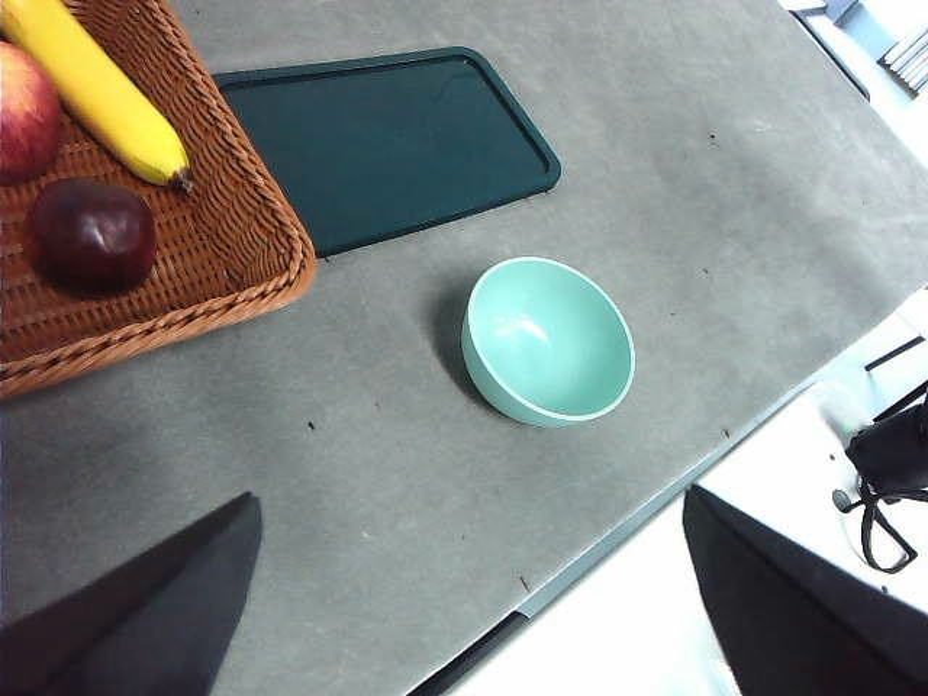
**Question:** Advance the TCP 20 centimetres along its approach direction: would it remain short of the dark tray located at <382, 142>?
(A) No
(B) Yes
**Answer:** B

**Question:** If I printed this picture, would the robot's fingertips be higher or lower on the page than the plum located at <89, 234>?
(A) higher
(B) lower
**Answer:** B

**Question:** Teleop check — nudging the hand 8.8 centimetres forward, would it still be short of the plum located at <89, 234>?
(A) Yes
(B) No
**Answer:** A

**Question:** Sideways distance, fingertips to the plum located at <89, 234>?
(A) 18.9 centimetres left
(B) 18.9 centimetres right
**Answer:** A

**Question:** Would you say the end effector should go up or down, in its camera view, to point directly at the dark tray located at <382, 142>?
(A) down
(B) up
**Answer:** B

